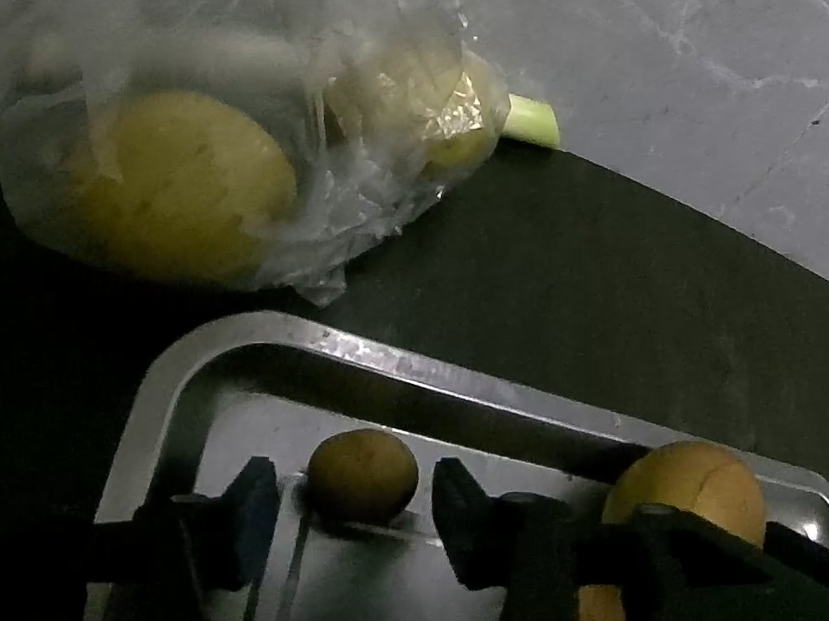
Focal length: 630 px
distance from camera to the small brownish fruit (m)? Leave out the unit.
0.154
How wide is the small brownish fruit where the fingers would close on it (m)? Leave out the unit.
0.032
